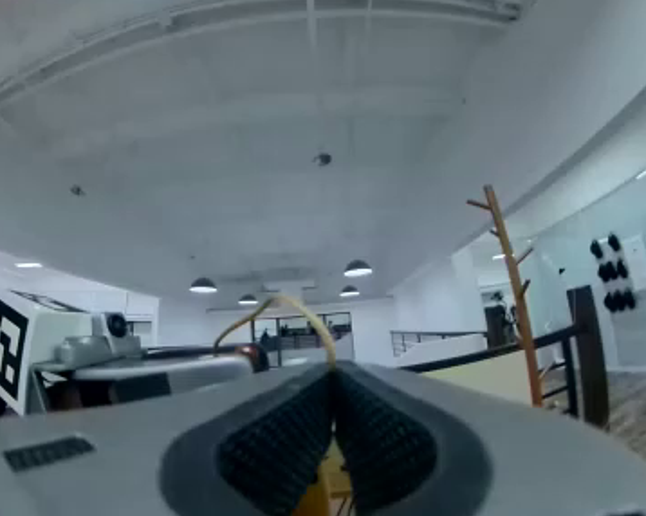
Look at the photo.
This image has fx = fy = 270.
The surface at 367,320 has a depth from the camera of 717.0 cm.
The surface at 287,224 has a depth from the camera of 522.1 cm.
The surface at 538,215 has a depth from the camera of 375.7 cm.
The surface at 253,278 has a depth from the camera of 712.1 cm.
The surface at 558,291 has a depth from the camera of 355.8 cm.
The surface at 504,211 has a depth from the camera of 236.2 cm.
